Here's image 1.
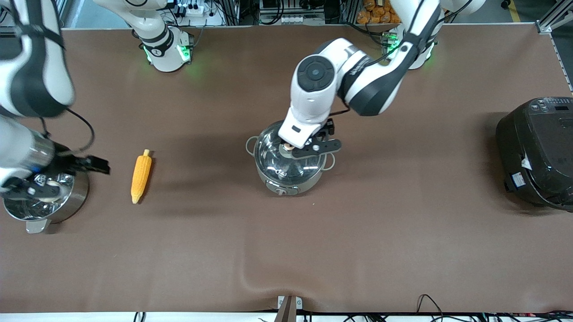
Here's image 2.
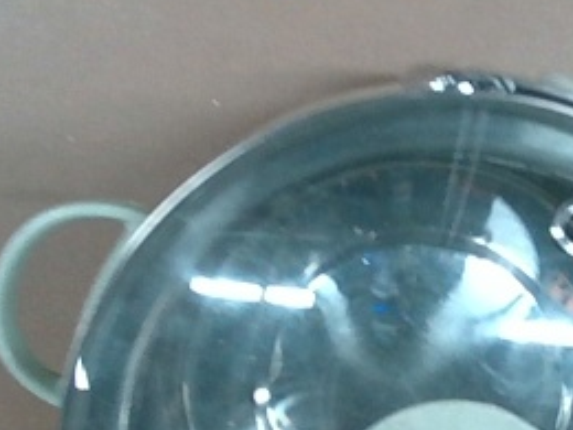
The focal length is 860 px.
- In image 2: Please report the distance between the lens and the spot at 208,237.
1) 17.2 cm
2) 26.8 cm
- 2
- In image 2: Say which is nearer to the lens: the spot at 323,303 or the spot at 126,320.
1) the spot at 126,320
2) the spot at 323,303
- 1
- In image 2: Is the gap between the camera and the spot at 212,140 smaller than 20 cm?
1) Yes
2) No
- 2
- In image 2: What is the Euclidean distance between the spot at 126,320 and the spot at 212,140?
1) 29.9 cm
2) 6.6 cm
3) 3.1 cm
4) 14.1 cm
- 4
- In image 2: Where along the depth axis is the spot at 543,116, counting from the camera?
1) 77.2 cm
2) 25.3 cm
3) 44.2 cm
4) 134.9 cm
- 2
